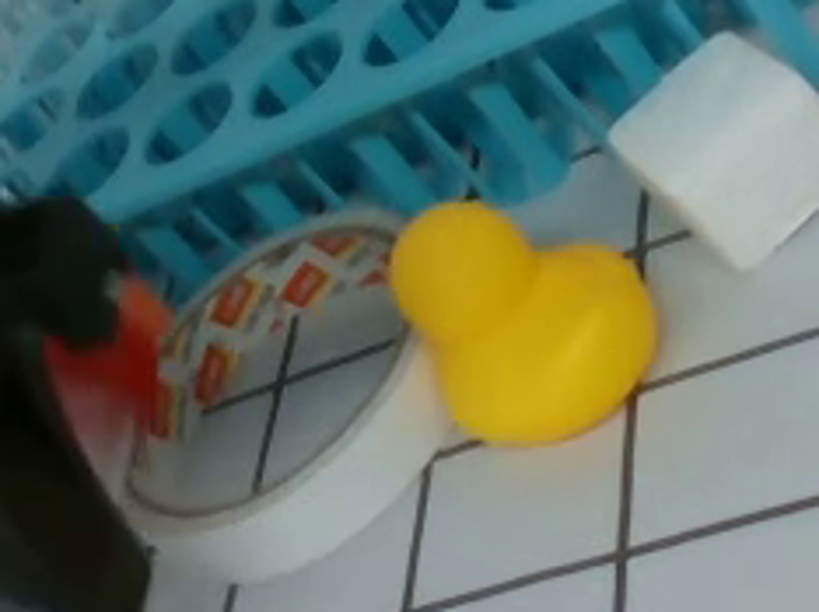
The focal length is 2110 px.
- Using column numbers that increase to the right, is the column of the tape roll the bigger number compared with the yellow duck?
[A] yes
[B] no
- B
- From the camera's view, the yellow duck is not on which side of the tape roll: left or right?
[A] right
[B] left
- B
